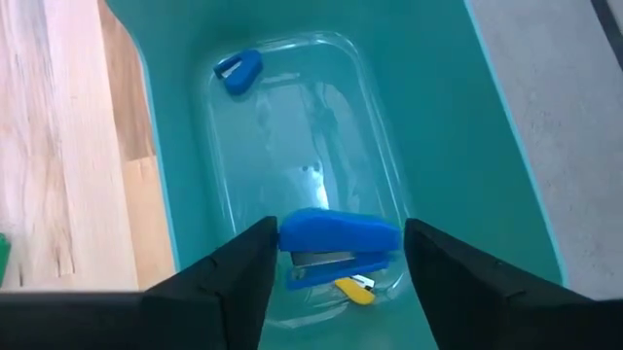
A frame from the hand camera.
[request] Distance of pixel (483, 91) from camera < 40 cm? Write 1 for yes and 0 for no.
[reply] 1
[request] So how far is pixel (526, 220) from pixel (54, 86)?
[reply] 35.6 cm
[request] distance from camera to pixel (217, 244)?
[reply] 23.8 cm
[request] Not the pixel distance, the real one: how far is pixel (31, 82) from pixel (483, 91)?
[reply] 34.3 cm
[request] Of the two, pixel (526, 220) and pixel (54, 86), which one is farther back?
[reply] pixel (54, 86)
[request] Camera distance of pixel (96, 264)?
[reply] 24.1 cm
